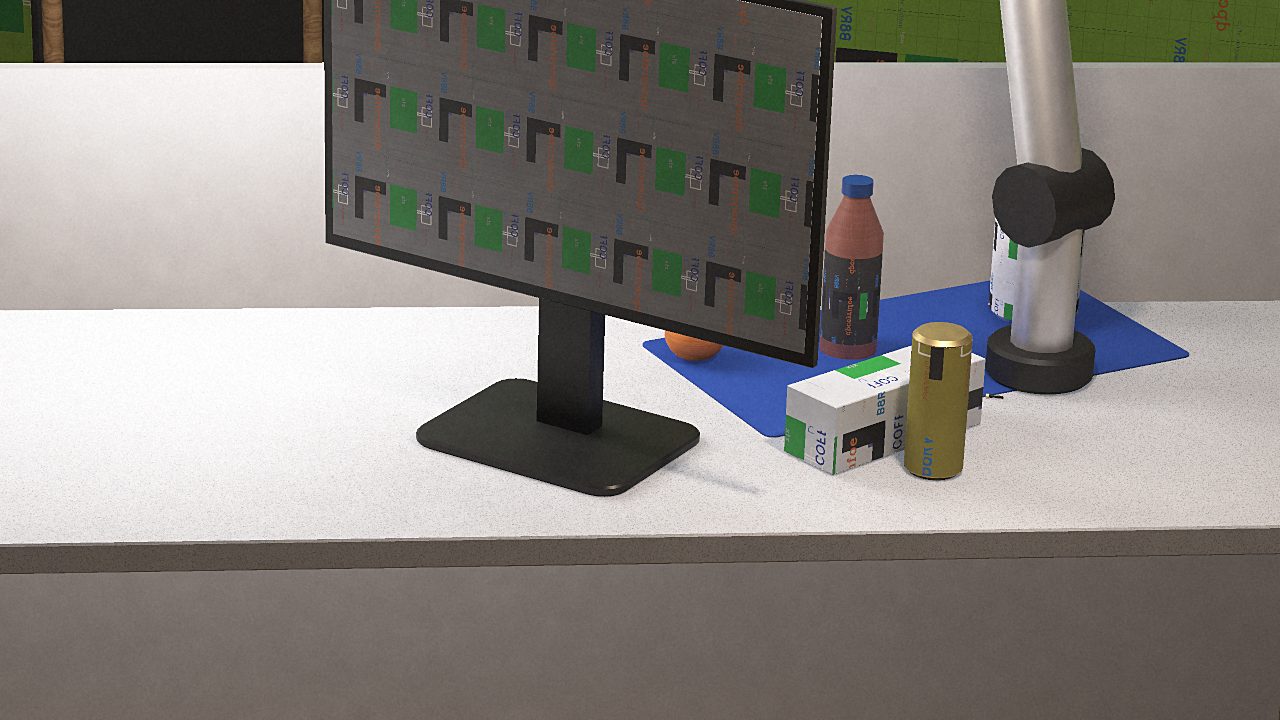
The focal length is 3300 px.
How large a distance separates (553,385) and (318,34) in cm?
166.0

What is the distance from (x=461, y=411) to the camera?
302.2cm

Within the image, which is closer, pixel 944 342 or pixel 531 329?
pixel 944 342

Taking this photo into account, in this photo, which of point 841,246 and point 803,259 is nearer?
point 803,259

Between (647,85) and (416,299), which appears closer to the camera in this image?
(647,85)

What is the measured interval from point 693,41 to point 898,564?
118.6 centimetres

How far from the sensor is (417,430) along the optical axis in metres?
2.982

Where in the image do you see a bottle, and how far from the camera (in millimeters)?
[852,274], 3152 millimeters

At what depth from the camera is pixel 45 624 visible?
3742 millimetres

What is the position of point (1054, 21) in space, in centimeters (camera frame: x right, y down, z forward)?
(38.1, -31.1, 303.4)

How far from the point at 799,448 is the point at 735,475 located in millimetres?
69

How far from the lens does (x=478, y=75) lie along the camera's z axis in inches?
114.35

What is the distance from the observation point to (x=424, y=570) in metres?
3.762

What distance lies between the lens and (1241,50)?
536.4 centimetres

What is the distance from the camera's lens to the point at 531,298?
143.52 inches

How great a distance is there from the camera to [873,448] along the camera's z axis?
9.719ft

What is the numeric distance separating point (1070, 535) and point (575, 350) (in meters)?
0.471

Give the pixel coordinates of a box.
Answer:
[859,411]

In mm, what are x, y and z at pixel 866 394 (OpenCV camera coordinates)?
(202, 31, 2941)
